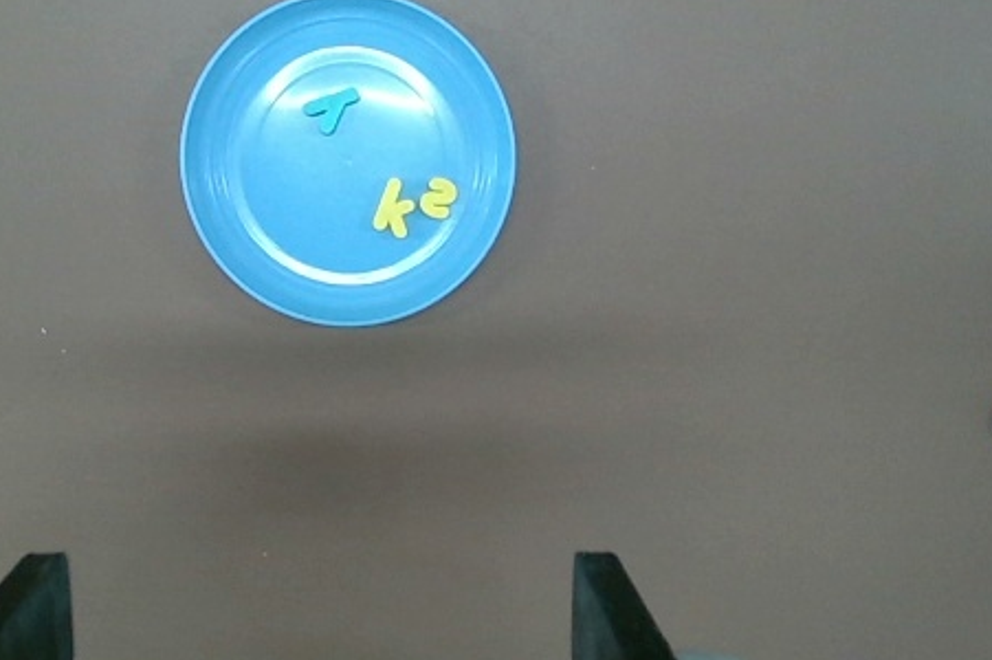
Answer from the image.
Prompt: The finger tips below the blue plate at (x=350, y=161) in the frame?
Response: Yes.

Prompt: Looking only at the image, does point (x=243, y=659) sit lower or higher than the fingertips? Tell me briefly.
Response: Point (x=243, y=659) is lower in the image.

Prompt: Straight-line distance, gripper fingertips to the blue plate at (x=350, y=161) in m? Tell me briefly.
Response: Right now, the blue plate at (x=350, y=161) is 0.375 m from the gripper tips.

